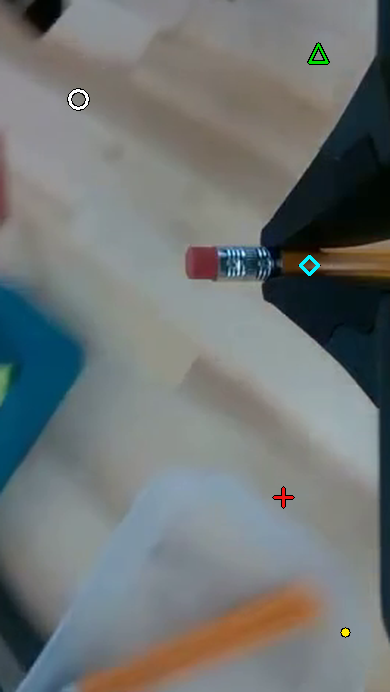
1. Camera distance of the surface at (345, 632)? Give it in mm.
Approximately 268 millimeters.
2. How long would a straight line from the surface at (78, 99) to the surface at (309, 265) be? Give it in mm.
Approximately 342 millimeters.
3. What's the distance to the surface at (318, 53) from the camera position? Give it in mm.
Approximately 296 millimeters.
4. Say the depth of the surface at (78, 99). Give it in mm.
Approximately 369 millimeters.
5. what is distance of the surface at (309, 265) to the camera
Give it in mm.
Approximately 104 millimeters.
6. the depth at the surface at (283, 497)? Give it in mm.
Approximately 286 millimeters.
